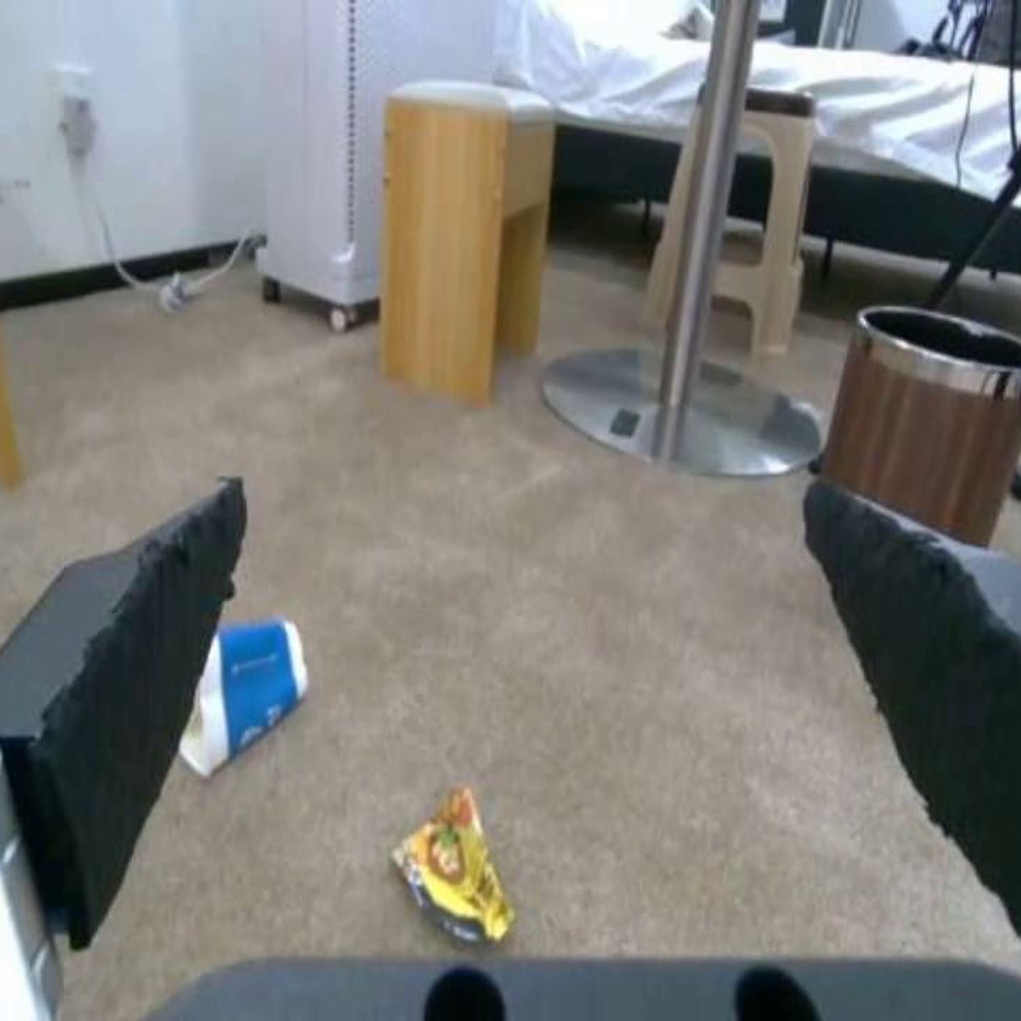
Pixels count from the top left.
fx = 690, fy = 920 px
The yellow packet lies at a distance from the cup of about 226 millimeters.
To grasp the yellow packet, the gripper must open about 63 millimeters.
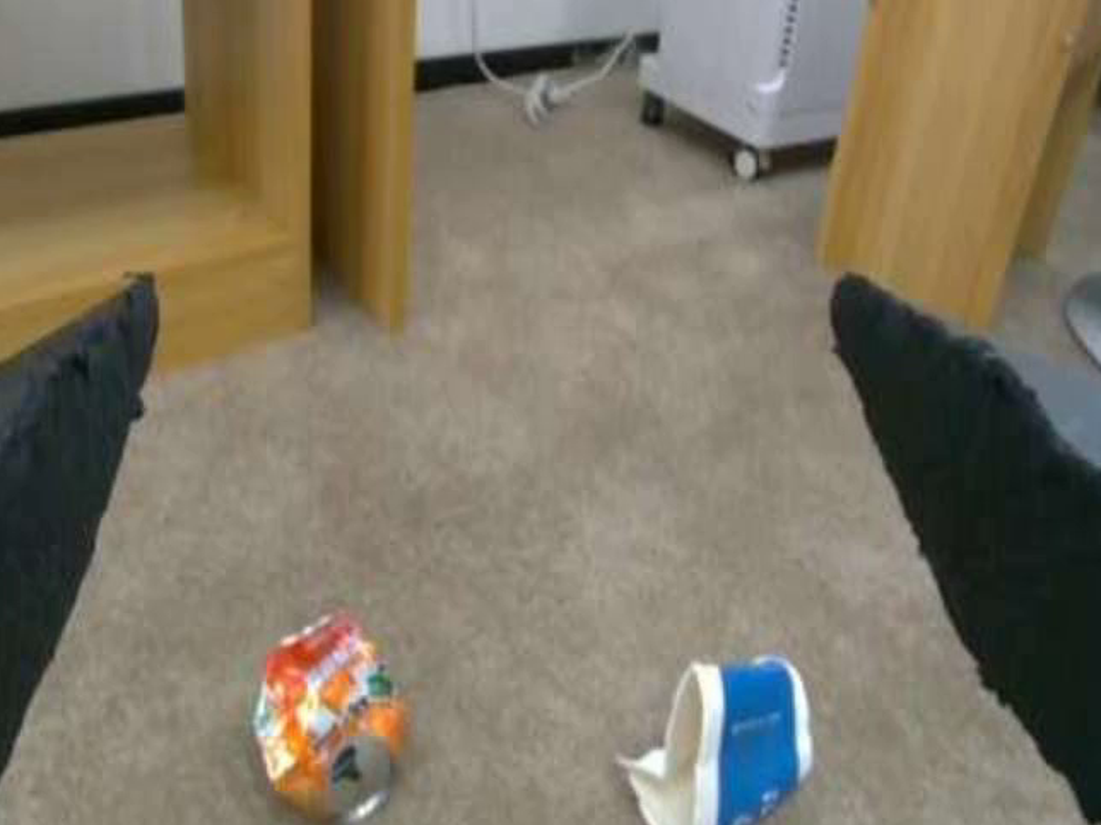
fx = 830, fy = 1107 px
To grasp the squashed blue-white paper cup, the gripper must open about 92 millimeters.
